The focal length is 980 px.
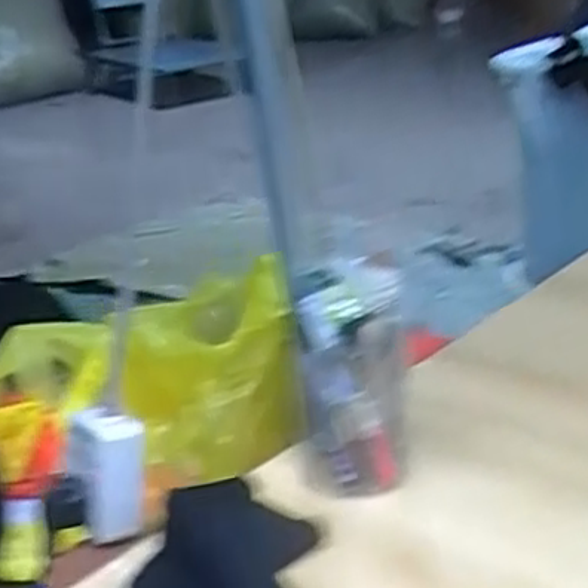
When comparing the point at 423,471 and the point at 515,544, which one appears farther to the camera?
the point at 423,471

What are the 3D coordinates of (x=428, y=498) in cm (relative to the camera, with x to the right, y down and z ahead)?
(9.0, 13.9, 67.3)

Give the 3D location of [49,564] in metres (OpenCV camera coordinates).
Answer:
(-0.181, 0.201, 0.714)

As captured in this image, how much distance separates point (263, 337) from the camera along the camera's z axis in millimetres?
780

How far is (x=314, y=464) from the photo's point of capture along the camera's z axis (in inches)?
27.94

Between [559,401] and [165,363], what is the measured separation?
0.330 metres

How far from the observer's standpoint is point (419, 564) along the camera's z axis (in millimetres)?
605

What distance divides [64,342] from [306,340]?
0.455 metres

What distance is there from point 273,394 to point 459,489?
191 mm

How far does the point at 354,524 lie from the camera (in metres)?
0.645

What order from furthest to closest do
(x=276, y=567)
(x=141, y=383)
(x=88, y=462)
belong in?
(x=141, y=383) → (x=88, y=462) → (x=276, y=567)

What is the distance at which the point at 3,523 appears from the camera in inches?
34.52

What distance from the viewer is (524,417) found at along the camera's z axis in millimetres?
766

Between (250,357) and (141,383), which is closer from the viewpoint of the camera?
(250,357)

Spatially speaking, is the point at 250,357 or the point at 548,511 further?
the point at 250,357

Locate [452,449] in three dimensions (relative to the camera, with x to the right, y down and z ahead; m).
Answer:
(0.113, 0.112, 0.719)

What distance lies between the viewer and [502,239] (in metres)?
2.901

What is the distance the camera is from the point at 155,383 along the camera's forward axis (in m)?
0.881

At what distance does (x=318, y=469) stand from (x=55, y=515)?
19.4 centimetres

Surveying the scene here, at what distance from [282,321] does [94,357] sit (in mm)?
268

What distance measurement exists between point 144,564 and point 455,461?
0.238 metres

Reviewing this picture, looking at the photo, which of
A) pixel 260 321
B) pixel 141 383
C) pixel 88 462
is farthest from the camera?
pixel 141 383

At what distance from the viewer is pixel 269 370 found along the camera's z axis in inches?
31.33
